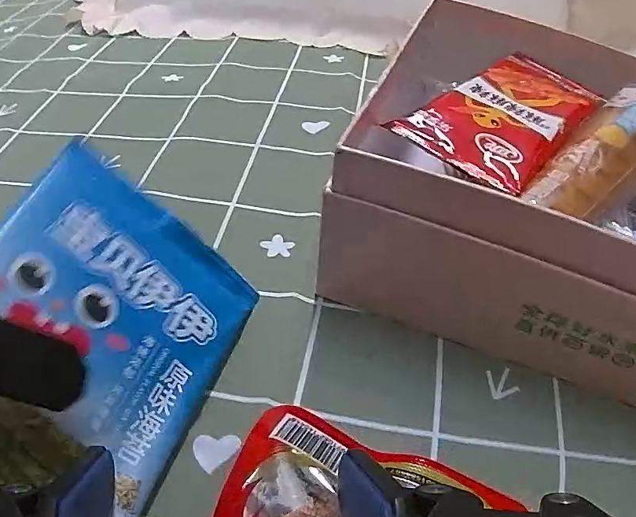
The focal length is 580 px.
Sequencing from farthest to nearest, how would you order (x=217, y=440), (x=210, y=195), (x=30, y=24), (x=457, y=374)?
1. (x=30, y=24)
2. (x=210, y=195)
3. (x=457, y=374)
4. (x=217, y=440)

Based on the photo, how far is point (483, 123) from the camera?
0.814 ft

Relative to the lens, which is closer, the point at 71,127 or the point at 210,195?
the point at 210,195

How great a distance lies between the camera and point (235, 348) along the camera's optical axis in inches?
8.13

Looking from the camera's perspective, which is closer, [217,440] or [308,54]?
[217,440]

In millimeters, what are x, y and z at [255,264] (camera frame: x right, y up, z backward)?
(-25, -2, -238)

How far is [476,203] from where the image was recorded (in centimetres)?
17.7

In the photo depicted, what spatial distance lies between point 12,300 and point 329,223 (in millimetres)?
106

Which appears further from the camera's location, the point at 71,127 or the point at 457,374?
the point at 71,127

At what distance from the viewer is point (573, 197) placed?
222 mm

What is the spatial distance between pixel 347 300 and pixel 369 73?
0.210 meters

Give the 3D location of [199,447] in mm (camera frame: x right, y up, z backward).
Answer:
(-37, -59, -176)

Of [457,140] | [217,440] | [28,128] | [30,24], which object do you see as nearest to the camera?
[217,440]

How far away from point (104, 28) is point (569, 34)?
0.340 m

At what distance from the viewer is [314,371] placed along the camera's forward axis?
202 millimetres

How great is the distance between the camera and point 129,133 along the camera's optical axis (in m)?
0.310

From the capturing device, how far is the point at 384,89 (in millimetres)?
231

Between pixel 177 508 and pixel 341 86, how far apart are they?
0.907 ft

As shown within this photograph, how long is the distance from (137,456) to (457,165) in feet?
0.524

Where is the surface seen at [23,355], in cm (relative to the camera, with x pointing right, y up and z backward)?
(-6.5, -2.1, -11.6)

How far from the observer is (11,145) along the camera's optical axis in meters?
0.301

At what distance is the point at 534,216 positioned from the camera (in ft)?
0.562

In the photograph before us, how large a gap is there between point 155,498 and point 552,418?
5.44 inches
